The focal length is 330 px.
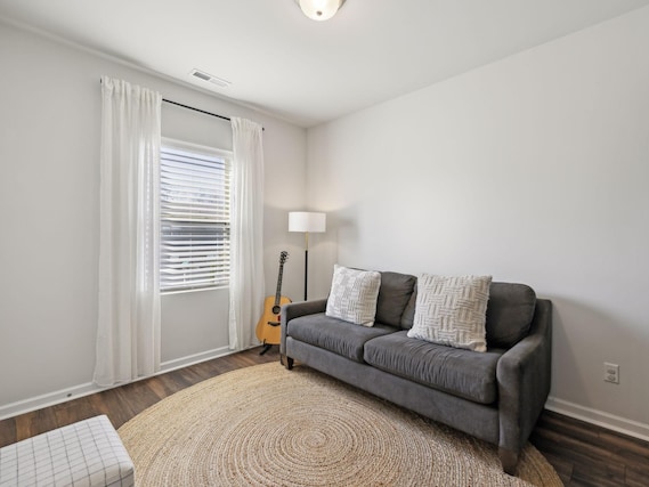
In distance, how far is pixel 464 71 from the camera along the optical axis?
2744mm

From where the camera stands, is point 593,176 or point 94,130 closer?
point 593,176

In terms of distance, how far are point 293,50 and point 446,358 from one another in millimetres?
2439

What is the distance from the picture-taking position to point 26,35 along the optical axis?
237 cm

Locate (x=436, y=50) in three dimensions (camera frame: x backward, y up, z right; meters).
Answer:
(-2.45, 1.47, 0.86)

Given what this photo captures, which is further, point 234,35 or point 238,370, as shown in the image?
point 238,370

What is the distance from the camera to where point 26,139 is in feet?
7.78

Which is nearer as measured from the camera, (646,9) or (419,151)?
(646,9)

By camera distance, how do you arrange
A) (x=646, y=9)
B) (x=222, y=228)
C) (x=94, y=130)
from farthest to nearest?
(x=222, y=228)
(x=94, y=130)
(x=646, y=9)

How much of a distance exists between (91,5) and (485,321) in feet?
10.6

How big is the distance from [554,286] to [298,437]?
2037 millimetres

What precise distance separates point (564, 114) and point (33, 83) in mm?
3751

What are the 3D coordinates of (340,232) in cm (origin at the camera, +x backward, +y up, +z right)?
(-384, 14, 20)

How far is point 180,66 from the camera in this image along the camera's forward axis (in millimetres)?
2802

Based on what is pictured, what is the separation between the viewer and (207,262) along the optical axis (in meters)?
3.33

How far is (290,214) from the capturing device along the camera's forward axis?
366 cm

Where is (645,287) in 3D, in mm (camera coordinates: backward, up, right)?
(-1930, -273, 1977)

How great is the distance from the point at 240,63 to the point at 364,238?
6.61ft

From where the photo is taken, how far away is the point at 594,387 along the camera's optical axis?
2106 mm

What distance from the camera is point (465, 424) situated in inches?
70.3

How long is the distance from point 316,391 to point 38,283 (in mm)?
2174

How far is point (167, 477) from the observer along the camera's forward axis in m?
1.69

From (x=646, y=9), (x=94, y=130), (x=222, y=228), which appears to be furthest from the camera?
(x=222, y=228)
